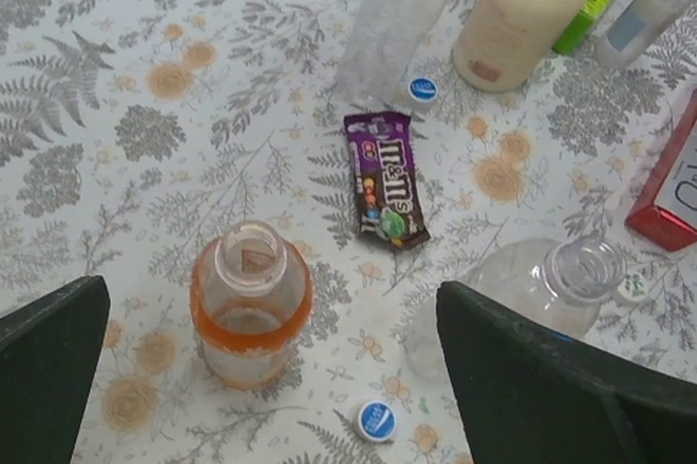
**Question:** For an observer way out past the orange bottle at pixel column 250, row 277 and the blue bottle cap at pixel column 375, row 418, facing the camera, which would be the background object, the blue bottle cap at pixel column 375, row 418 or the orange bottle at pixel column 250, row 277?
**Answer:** the orange bottle

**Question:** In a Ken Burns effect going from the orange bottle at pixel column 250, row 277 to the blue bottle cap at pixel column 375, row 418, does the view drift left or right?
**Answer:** right

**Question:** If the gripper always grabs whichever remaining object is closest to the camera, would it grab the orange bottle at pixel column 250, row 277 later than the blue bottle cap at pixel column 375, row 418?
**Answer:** no

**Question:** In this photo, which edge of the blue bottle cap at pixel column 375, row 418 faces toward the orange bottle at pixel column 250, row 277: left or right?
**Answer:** left

